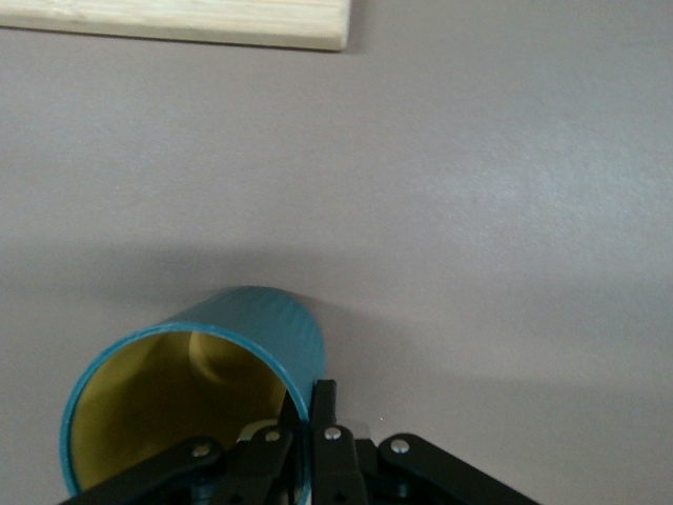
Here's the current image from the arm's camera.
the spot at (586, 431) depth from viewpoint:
8 in
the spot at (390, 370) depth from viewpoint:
9 in
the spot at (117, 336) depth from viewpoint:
9 in
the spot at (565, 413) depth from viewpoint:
8 in
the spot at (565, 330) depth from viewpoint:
8 in
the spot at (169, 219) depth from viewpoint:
9 in
